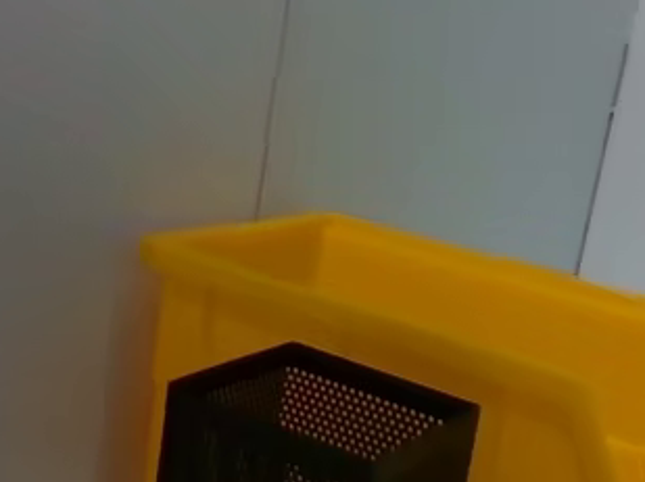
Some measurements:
depth of point [316, 136]
No need to be exact.
Answer:
around 60 cm
What's the z-distance of point [42, 23] from the camera? No need to be exact.
Answer:
around 44 cm
Give me the depth of point [414, 203]. No need to be exact.
Answer:
around 70 cm
Quick sanity check: point [422, 113] more than 30 cm out from the camera? Return a boolean.
Answer:
true
Point [201, 447] is how far from the camera? No need to be exact.
Answer:
around 37 cm
